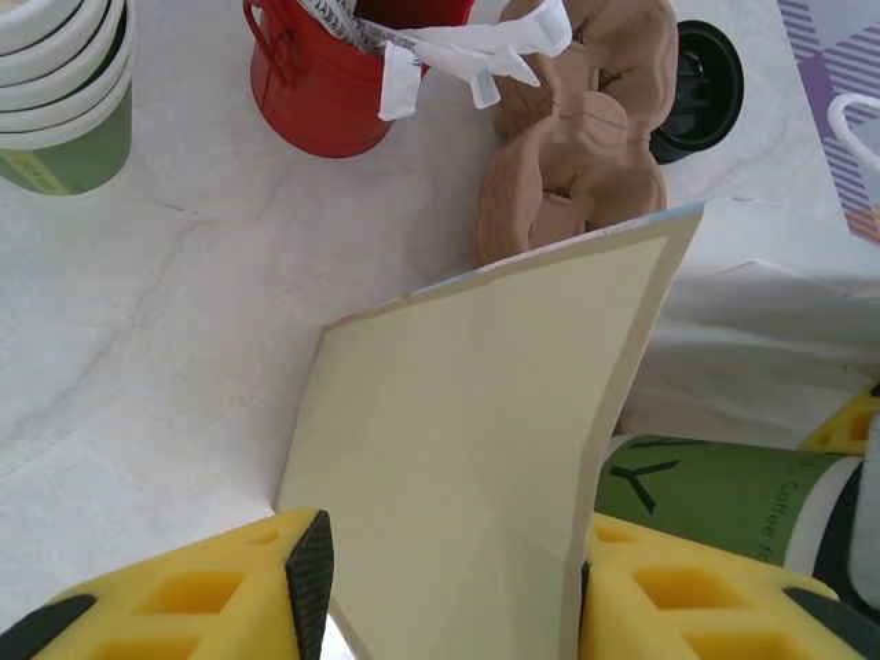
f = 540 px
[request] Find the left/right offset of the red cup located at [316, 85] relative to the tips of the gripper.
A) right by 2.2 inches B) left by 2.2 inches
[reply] B) left by 2.2 inches
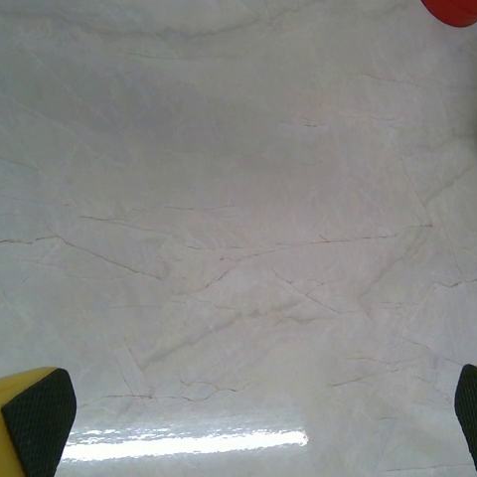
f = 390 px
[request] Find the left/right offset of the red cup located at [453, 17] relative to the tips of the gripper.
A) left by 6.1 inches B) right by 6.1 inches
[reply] B) right by 6.1 inches
